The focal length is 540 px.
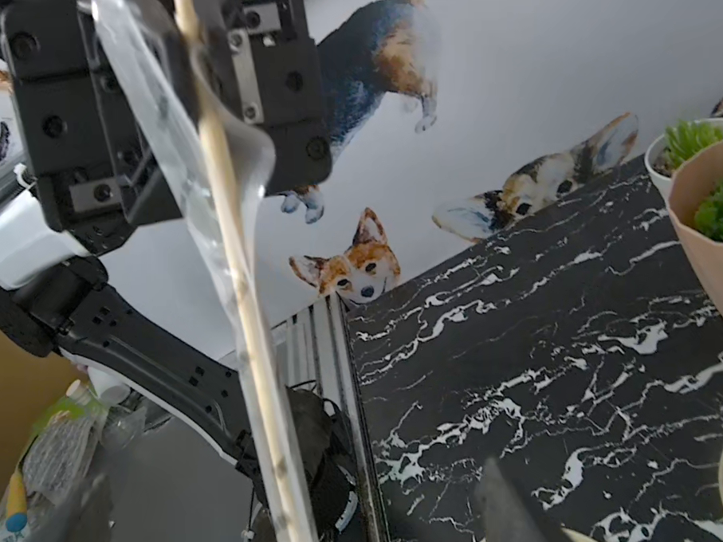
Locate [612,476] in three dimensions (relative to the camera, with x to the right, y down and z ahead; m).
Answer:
(0.197, 0.149, 0.481)

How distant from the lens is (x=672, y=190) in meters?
0.481

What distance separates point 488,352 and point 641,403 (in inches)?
6.02

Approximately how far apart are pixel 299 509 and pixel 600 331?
50.9 cm

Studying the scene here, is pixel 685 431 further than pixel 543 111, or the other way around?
pixel 543 111

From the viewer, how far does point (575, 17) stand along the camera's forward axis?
25.57 inches

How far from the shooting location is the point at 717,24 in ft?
2.240

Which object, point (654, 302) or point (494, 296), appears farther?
point (494, 296)

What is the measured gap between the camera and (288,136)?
0.178m

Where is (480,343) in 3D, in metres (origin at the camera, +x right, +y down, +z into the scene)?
(0.128, 0.071, 0.634)

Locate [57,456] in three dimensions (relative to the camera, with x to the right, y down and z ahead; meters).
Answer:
(-0.444, 0.249, 0.769)

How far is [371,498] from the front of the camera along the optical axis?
0.569 m

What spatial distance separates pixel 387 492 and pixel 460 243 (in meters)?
0.365

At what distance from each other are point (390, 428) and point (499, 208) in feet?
1.116

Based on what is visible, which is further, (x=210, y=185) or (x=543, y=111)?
(x=543, y=111)

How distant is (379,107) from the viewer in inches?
26.44

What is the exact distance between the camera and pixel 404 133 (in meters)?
0.698

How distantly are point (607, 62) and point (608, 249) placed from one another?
0.231 metres

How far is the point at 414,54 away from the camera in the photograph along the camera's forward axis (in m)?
0.641

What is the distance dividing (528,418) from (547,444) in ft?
0.095

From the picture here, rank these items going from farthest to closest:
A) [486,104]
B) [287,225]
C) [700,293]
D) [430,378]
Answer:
[287,225] > [486,104] > [430,378] > [700,293]

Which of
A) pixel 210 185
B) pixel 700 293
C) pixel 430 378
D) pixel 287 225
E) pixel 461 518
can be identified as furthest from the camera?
pixel 287 225

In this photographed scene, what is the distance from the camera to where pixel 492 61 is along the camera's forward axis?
663 millimetres
